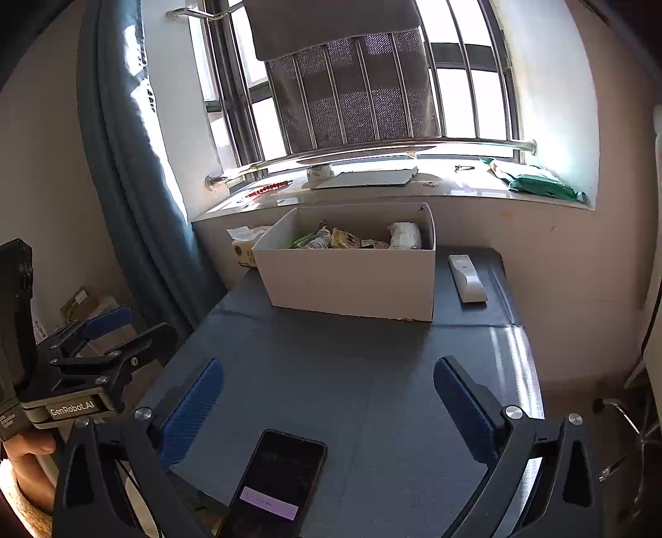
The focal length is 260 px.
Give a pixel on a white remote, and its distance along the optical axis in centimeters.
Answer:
(467, 277), 38.1 centimeters

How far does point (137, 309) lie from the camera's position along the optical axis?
86.3 cm

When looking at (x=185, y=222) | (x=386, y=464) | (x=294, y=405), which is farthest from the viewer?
(x=185, y=222)

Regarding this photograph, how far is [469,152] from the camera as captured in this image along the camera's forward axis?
0.796 metres

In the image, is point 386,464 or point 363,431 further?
point 363,431

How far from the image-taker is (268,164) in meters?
1.006

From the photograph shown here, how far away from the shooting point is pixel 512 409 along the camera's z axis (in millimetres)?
61

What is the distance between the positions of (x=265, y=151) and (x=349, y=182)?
0.572m

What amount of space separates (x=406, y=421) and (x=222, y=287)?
77.6cm

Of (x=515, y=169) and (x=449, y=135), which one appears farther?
(x=449, y=135)

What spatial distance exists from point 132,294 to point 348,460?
3.423ft

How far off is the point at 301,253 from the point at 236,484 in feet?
1.042

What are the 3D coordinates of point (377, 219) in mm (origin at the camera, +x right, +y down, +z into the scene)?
(105, -135, 498)

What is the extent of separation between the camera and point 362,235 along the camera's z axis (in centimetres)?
53.2

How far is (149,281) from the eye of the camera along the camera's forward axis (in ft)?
2.262

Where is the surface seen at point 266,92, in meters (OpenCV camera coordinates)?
(-0.260, -0.848, 0.853)

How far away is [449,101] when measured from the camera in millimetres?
642

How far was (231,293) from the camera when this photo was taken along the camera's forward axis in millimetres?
534
